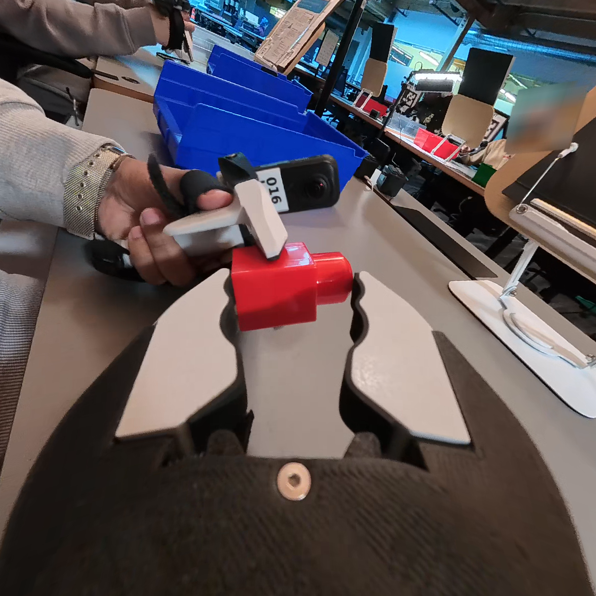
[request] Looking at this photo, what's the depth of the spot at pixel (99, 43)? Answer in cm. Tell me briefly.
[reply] I'd say 63.4 cm.
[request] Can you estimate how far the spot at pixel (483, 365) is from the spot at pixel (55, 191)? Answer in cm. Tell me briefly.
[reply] ~43.5 cm
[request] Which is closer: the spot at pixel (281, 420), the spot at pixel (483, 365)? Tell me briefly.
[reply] That's the spot at pixel (281, 420).
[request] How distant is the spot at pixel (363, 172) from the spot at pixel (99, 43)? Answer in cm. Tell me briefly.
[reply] Looks like 69.9 cm.
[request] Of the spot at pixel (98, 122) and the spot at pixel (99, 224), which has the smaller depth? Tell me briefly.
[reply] The spot at pixel (99, 224) is in front.
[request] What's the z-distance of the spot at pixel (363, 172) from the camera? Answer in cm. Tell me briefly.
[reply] 71.1 cm or so.
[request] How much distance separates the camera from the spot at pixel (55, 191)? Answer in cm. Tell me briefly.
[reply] Maybe 20.0 cm.
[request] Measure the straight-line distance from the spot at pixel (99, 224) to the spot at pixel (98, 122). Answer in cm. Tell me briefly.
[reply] ~31.9 cm
